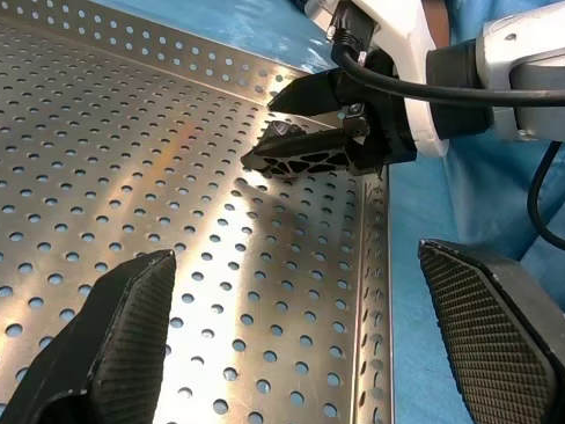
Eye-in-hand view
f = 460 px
From the camera's viewpoint, the farther of the surface at (442, 137) and the surface at (79, 130) is the surface at (79, 130).
The straight-line distance between the surface at (442, 137) and the surface at (79, 130) is 0.216 meters.
The camera is separated from the surface at (330, 261) by 0.257 meters.
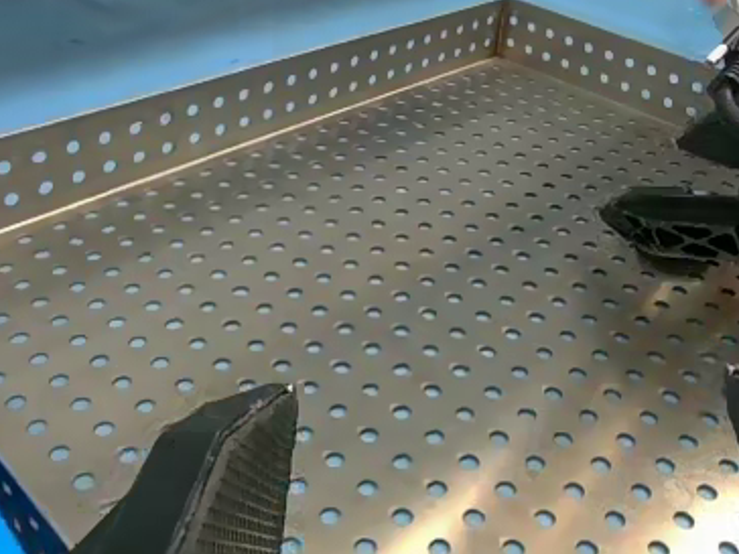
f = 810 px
From the camera's viewpoint, the farther of the surface at (591, 423) and the surface at (197, 128) is the surface at (197, 128).
The straight-line distance between the surface at (719, 181) and the surface at (3, 98) is 0.384 meters.
The camera is separated from the surface at (348, 220) by 0.359 meters.
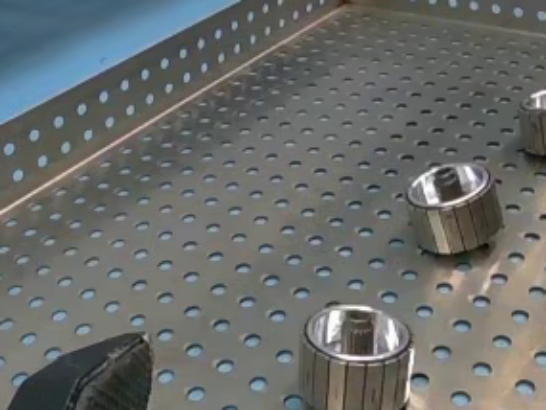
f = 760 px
From the camera's viewpoint, the farther of the surface at (297, 146) and the surface at (531, 238) is the surface at (297, 146).
The straight-line distance between the surface at (259, 92) and the surface at (253, 6) is 0.066 meters.
The camera is separated from the surface at (422, 273) by 0.295 meters.
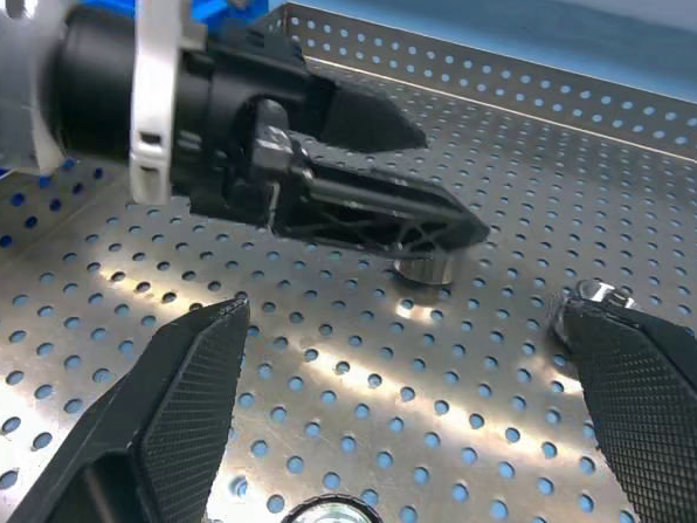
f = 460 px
From the camera's viewpoint, the farther of the surface at (505, 337) and the surface at (36, 472) is the surface at (505, 337).
The straight-line distance between the surface at (587, 367) and the surface at (602, 433) is 0.013 meters.
The camera is separated from the surface at (587, 367) by 0.093 meters.
